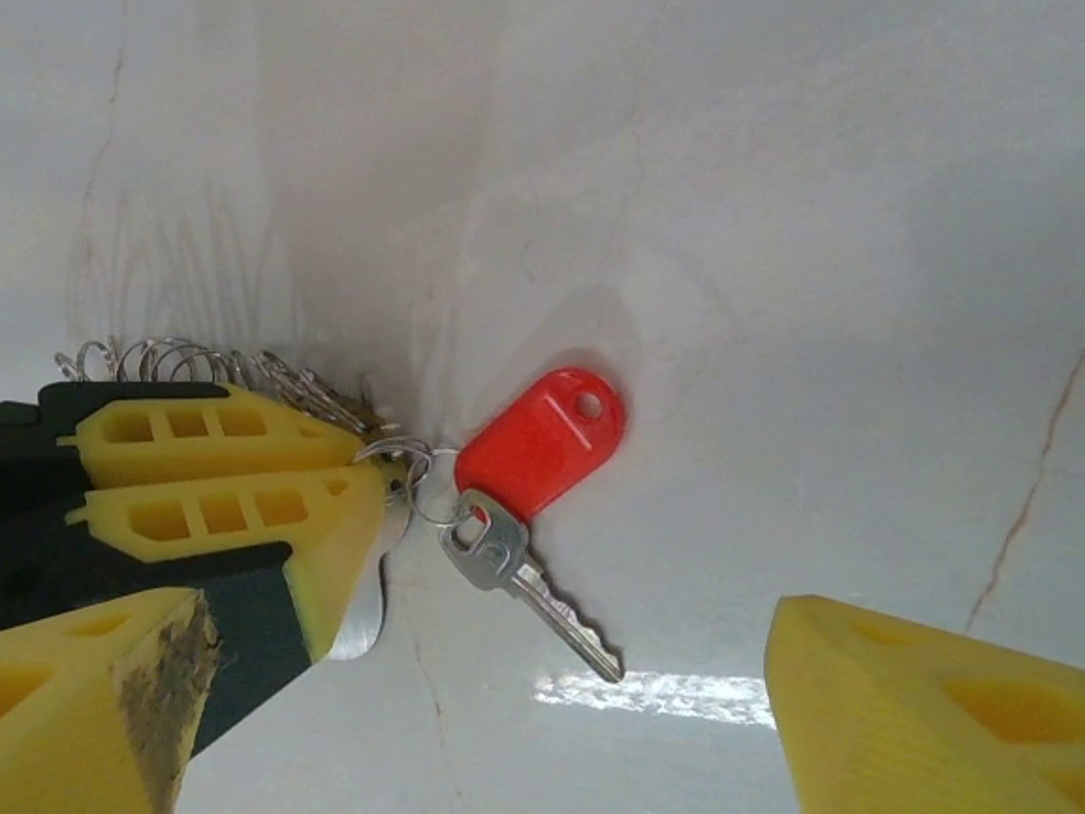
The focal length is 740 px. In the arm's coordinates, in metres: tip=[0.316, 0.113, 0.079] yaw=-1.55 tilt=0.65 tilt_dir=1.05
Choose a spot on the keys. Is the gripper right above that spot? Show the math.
Keys: pixel (540, 444)
Where the gripper would land: (670, 487)
Offset right in the image ≈ -0.028 m
Offset up in the image ≈ 0.006 m
Image right, in the arm's axes = (cos(yaw), sin(yaw)) = (cos(-1.55), sin(-1.55)) = (0.021, -1.000)
Image up, in the arm's axes = (-sin(yaw), cos(yaw)) = (1.000, 0.021)
Move = offset right · image right + offset up · image up = -0.028 · (0.021, -1.000) + 0.006 · (1.000, 0.021) = (0.005, 0.028) m
Goal = tip + move = (0.316, 0.113) + (0.005, 0.028) = (0.321, 0.141) m
Distance to move = √(0.005² + 0.028²) = 0.028 m
Lined up (within 0.02 m)? 0.028 ≥ 0.02, so no
